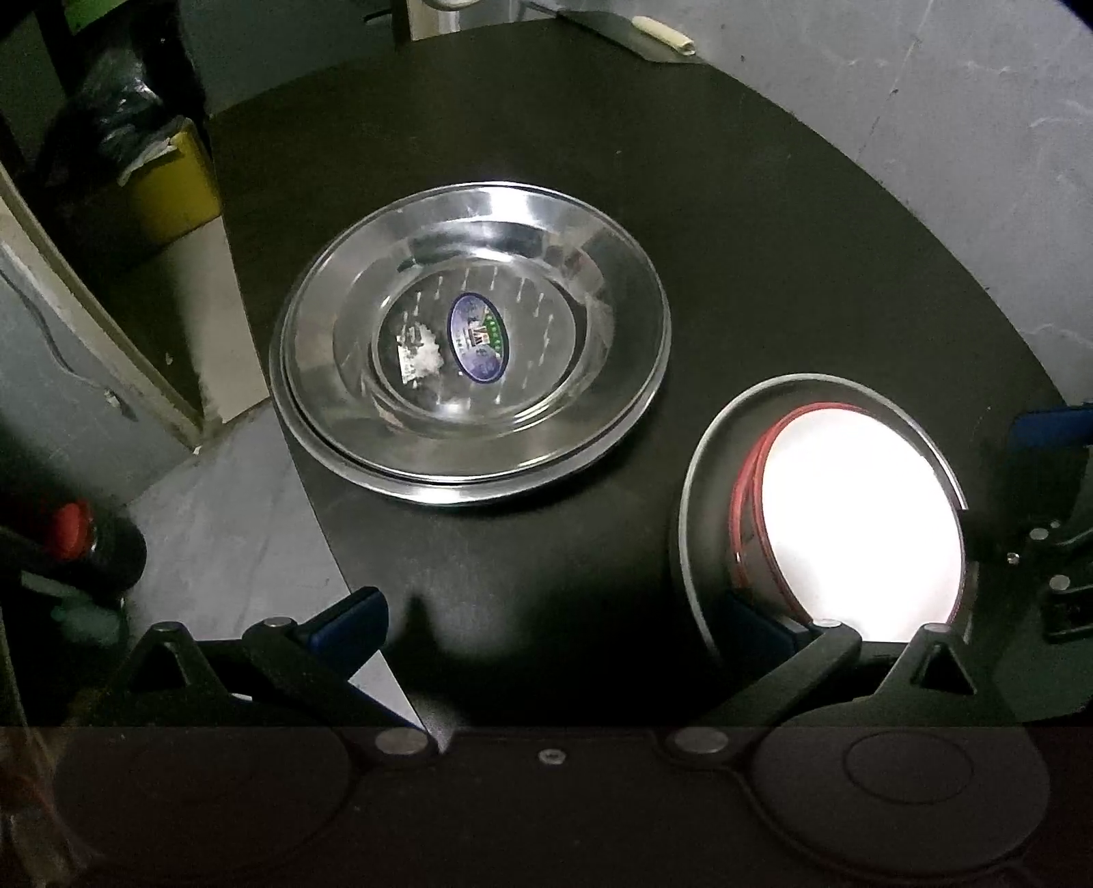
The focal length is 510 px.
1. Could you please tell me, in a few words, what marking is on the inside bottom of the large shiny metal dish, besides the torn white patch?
A bluish-purple oval label
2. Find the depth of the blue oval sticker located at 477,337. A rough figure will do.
21 cm
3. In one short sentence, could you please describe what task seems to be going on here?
A gripper seems to be handling dishes on a dark table, with one jaw near the round, red-rimmed white item.
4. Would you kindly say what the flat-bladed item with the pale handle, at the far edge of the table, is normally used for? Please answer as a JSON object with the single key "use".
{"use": "cutting or chopping food"}
